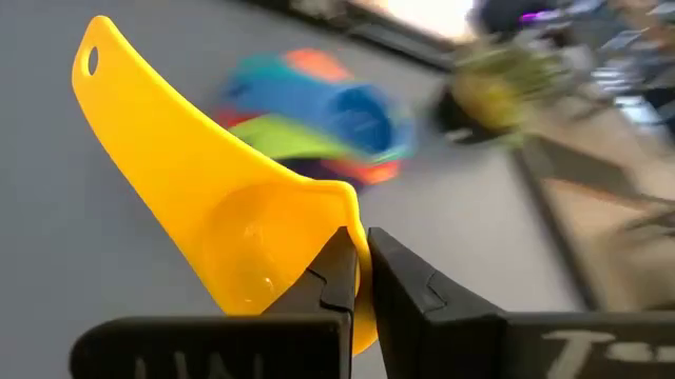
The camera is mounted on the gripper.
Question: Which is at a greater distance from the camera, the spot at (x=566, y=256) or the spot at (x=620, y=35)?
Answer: The spot at (x=620, y=35)

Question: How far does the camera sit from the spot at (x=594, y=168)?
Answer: 2.68 metres

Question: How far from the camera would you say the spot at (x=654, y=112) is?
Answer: 3.76 metres

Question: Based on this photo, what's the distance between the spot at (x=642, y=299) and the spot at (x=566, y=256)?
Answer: 2.31 metres

